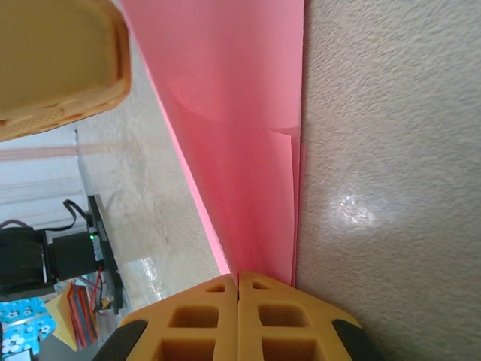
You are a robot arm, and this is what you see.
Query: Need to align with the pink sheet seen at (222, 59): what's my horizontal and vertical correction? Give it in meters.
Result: left by 0.006 m / up by 0.064 m
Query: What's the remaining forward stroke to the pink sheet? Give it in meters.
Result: 0.032 m
